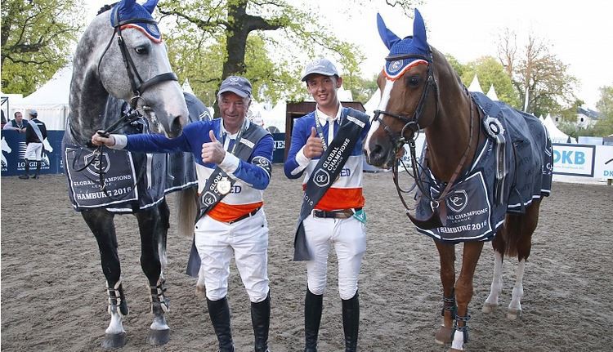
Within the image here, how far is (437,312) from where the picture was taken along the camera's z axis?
14.0 ft

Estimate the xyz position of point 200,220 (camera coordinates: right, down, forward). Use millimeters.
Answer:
(-660, 275, 3078)

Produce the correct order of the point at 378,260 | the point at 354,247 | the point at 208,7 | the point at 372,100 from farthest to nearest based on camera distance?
the point at 372,100, the point at 208,7, the point at 378,260, the point at 354,247

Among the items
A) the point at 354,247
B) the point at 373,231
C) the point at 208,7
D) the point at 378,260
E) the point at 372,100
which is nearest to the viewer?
the point at 354,247

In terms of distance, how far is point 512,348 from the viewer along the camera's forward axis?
362cm

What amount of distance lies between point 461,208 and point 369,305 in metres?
1.52

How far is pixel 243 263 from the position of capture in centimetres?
304

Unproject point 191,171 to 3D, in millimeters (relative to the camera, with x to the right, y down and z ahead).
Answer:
(-1162, -41, 4996)

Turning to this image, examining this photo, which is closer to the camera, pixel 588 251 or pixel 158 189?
pixel 158 189

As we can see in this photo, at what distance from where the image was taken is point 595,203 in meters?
10.9

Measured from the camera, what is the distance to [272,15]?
48.2 ft

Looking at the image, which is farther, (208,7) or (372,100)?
(372,100)

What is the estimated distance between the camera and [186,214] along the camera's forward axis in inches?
203

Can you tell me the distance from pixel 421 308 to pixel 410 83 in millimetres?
2283

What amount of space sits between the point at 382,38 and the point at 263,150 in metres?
1.07

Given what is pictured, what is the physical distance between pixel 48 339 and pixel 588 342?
3954 mm

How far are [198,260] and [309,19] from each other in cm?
1279

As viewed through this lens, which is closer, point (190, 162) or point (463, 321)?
point (463, 321)

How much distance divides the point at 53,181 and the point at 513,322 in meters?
11.3

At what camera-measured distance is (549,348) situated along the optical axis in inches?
142

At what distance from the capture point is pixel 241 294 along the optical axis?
4.61m

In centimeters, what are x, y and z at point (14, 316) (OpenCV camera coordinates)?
(-232, 112, 392)

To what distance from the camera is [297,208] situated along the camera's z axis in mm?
9258
